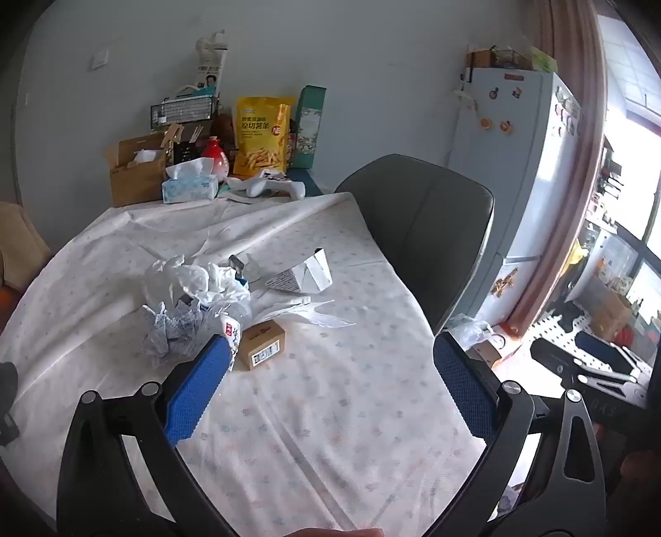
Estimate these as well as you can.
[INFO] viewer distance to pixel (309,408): 20 cm
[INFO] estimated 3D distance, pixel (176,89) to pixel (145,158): 53 cm
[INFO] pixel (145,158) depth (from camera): 49 cm
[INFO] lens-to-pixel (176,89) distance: 72 cm
